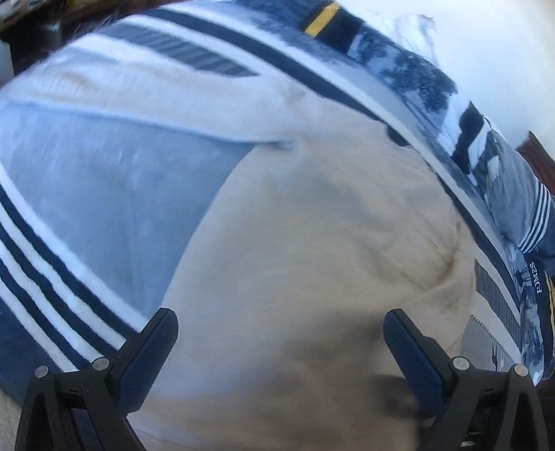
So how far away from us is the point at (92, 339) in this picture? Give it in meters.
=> 0.146
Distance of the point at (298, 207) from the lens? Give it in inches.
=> 11.3
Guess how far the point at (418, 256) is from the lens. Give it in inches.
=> 13.4
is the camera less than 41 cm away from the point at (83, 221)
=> yes
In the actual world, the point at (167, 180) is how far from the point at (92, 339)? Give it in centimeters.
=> 17.6
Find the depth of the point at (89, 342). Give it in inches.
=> 5.7
